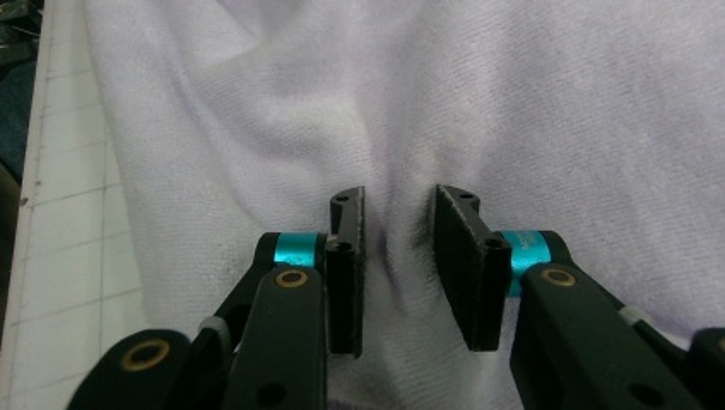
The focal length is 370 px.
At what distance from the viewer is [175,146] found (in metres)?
0.10

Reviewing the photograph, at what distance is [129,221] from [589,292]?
0.12m

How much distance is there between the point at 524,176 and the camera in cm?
9.6

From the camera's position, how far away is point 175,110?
10.9 cm

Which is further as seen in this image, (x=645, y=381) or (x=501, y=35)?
(x=501, y=35)

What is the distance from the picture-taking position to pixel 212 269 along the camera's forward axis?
88 mm

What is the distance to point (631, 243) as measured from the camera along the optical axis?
0.291 ft

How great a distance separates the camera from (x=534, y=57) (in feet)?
0.33

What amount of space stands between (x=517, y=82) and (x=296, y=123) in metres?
0.06

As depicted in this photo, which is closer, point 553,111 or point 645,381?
point 645,381

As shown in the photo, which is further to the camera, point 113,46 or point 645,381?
point 113,46

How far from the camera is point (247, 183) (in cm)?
10.2

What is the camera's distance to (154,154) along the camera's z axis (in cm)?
10.1

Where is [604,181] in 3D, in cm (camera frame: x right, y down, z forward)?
(6.1, -0.6, 9.3)

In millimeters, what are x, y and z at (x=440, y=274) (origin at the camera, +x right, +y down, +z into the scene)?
(19, 17, 88)

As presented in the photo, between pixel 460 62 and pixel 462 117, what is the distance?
0.02m

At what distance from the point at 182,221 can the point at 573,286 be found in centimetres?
8.7

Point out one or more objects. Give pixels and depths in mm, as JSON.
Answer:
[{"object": "mat", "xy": [67, 171], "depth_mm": 127}]
